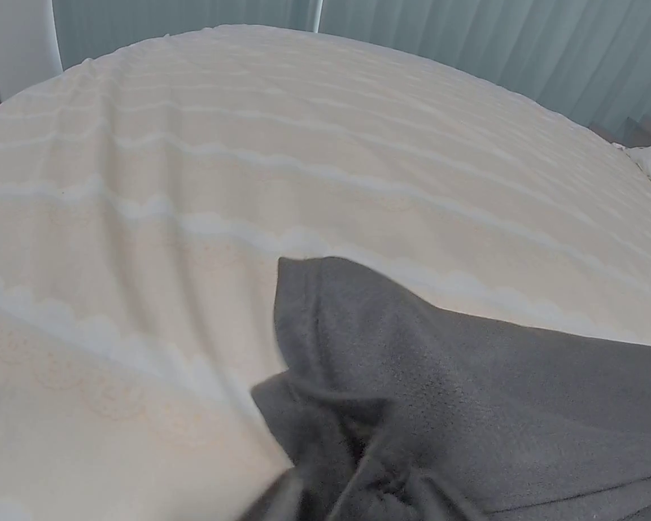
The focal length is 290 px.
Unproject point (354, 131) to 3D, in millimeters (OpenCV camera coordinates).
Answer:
(24, -115, 256)

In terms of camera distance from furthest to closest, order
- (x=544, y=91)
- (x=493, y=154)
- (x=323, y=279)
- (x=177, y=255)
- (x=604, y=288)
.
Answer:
(x=544, y=91), (x=493, y=154), (x=604, y=288), (x=323, y=279), (x=177, y=255)

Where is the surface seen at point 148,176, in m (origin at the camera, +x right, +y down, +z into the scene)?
(-0.107, -0.054, 0.167)

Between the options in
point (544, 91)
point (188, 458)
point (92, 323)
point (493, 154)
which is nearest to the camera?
point (188, 458)

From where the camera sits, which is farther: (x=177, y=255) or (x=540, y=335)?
(x=540, y=335)

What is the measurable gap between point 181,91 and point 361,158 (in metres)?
0.232

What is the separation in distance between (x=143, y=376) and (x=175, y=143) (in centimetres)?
17.4

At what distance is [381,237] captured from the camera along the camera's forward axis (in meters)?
0.155

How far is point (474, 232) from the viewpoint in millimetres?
176

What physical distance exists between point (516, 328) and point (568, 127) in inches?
38.82

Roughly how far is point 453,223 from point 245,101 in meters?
0.232

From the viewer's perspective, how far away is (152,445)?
7.1cm

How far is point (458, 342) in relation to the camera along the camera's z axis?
0.136 m

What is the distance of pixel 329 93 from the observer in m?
0.333

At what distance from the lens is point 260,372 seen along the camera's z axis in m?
0.097

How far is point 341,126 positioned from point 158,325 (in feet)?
0.738

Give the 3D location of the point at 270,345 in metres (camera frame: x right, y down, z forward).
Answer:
(-0.020, 0.030, 0.103)

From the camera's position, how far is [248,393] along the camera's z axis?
0.291 ft

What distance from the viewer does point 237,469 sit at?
0.069 m

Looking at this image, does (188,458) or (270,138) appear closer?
(188,458)

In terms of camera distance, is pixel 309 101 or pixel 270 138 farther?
pixel 309 101

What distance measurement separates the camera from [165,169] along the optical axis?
6.85 inches

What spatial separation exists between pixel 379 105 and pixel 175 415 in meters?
0.357
